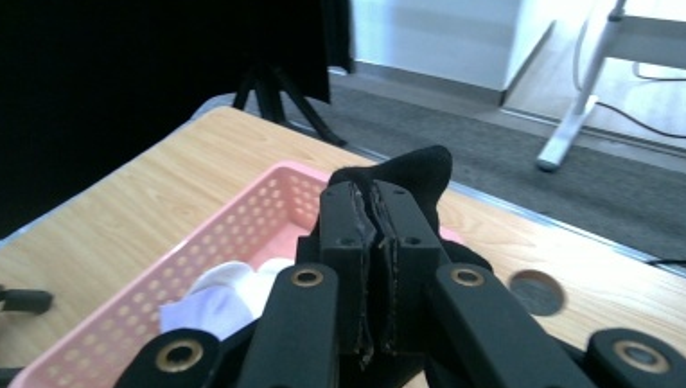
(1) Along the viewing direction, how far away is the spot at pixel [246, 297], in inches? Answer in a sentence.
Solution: The camera is separated from the spot at pixel [246, 297] by 15.0 in.
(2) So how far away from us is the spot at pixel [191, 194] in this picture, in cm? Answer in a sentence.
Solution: Along the camera's viewing axis, the spot at pixel [191, 194] is 50.7 cm out.
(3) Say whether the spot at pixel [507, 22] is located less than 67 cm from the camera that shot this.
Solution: No.
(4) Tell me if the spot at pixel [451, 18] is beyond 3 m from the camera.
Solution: No.
